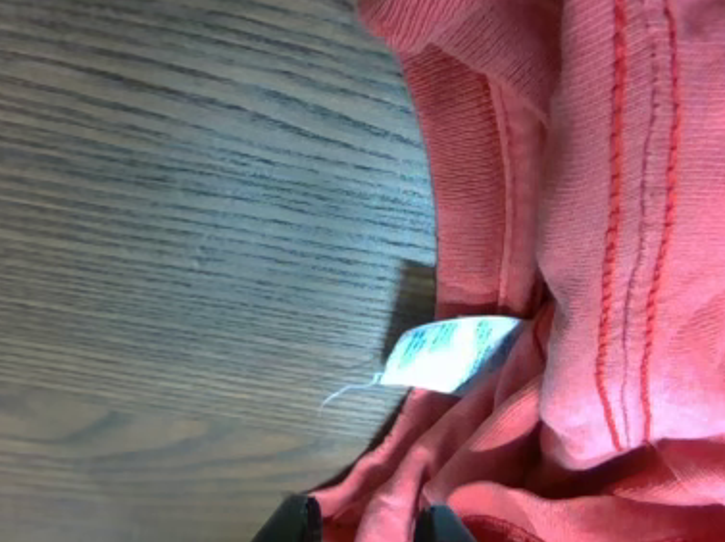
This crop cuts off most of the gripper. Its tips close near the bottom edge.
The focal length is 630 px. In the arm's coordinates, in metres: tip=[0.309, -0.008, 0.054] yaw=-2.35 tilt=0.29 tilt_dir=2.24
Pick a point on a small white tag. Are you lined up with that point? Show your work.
Small white tag: at (452, 350)
Spot straight below the gripper: (379, 265)
Gap right in the picture ≈ 0.019 m
Gap up in the picture ≈ -0.022 m
Picture right, in the arm's axes = (cos(yaw), sin(yaw)) = (cos(-2.35), sin(-2.35)) = (-0.703, -0.711)
Picture up, in the arm's axes = (-sin(yaw), cos(yaw)) = (0.711, -0.703)
Move = gap right × picture right + gap up × picture up = 0.019 × (-0.703, -0.711) + (-0.022) × (0.711, -0.703) = (-0.029, 0.002) m
Goal = tip + move = (0.309, -0.008) + (-0.029, 0.002) = (0.280, -0.006) m
Distance to move = √((-0.029)² + 0.002²) = 0.029 m
Lined up (within 0.02 m)? 0.029 ≥ 0.02, so no
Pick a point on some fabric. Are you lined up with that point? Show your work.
Fabric: at (704, 120)
Spot straight below the gripper: (379, 265)
Gap right in the picture ≈ 0.047 m
Gap up in the picture ≈ 0.049 m
Picture right, in the arm's axes = (cos(yaw), sin(yaw)) = (cos(-2.35), sin(-2.35)) = (-0.703, -0.711)
Picture up, in the arm's axes = (-sin(yaw), cos(yaw)) = (0.711, -0.703)
Move = gap right × picture right + gap up × picture up = 0.047 × (-0.703, -0.711) + 0.049 × (0.711, -0.703) = (0.002, -0.068) m
Goal = tip + move = (0.309, -0.008) + (0.002, -0.068) = (0.311, -0.076) m
Distance to move = √(0.002² + (-0.068)²) = 0.068 m
Lined up (within 0.02 m)? 0.068 ≥ 0.02, so no
